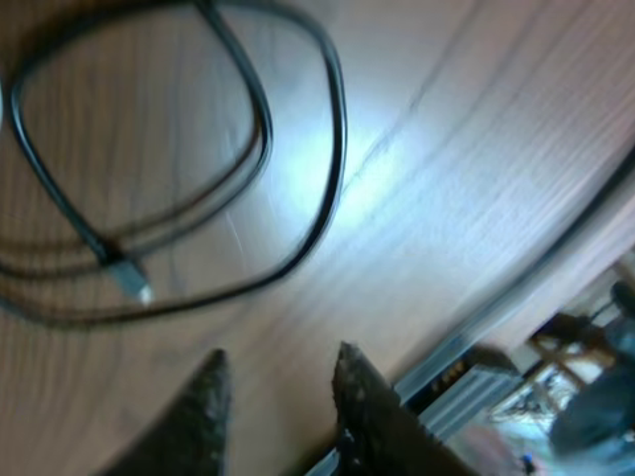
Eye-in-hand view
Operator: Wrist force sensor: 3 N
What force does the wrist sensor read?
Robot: The wrist force sensor reads 3 N.
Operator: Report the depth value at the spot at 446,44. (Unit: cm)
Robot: 17.3
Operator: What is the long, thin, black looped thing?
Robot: It is a black cable with a plug on its end.
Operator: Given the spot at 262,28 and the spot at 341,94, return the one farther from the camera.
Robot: spot at 341,94
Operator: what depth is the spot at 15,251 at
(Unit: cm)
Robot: 16.7
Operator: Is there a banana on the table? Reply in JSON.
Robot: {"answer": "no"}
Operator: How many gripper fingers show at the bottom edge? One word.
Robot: Two
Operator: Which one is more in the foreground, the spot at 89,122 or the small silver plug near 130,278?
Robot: spot at 89,122
